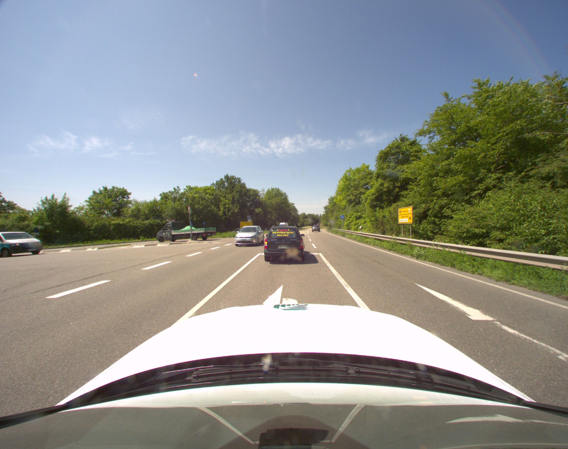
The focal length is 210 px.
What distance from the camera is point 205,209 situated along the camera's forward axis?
43538 millimetres

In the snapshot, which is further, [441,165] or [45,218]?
[45,218]

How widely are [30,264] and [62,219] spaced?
29079 mm

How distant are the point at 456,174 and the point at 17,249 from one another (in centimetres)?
3055

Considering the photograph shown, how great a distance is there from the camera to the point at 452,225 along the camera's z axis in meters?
9.96

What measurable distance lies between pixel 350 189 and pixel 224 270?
34393 mm

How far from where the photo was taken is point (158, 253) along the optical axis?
11696 millimetres

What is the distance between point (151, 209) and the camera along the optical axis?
121 feet

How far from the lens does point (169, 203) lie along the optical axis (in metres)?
41.7

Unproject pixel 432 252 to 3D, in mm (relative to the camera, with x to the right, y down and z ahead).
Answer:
(5505, 1098, 8108)

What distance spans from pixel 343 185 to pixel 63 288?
38658 millimetres

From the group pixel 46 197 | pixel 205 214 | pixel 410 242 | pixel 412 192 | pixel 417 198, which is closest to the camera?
pixel 410 242

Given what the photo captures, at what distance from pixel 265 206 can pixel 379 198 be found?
167 ft

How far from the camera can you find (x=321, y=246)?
14.4 m

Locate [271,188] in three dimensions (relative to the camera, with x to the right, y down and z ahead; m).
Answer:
(-6.02, -12.61, 78.73)

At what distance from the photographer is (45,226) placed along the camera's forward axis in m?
30.0

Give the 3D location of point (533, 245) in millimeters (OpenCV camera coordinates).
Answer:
(7713, 680, 6674)

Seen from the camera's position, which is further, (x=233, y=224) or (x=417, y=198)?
(x=233, y=224)

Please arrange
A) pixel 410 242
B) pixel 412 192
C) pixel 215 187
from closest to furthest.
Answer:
pixel 410 242 → pixel 412 192 → pixel 215 187

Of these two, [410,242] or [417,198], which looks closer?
[410,242]

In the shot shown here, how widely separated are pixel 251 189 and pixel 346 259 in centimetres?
5979

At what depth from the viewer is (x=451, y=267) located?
23.5ft

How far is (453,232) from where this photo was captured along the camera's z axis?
9557 mm
